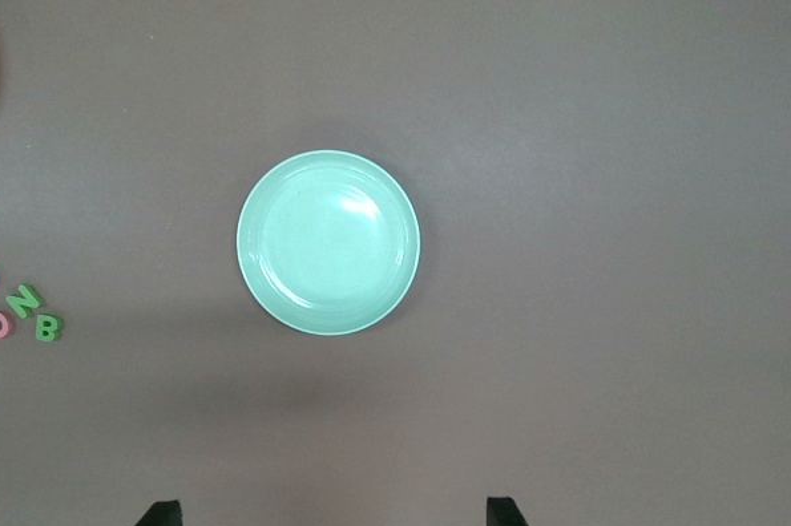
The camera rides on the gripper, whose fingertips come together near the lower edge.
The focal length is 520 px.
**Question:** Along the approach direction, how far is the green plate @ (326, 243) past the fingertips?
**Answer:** Something like 42.7 centimeters.

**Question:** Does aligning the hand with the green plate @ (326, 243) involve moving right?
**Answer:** No.

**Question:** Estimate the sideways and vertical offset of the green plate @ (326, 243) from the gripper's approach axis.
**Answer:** Go 3.2 centimeters left and 9.7 centimeters up.

